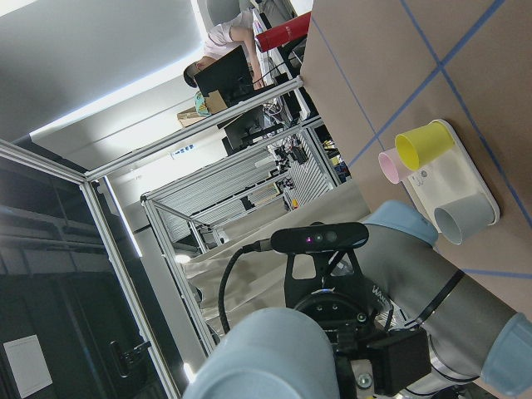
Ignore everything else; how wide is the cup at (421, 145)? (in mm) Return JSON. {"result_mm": 66}
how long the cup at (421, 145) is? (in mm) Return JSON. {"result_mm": 97}
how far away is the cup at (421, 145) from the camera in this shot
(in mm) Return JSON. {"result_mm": 692}
